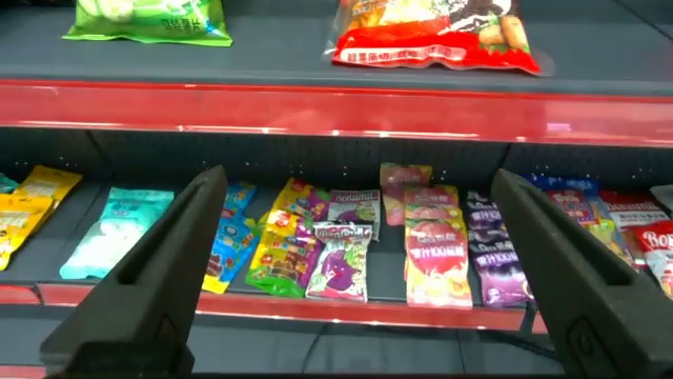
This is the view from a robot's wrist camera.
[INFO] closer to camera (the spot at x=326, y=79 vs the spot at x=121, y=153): spot at x=326, y=79
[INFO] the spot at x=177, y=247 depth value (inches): 3.5
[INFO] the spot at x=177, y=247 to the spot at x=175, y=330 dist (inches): 0.8
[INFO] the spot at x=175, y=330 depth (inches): 3.3
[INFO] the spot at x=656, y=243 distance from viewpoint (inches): 24.6
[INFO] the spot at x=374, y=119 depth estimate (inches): 11.2
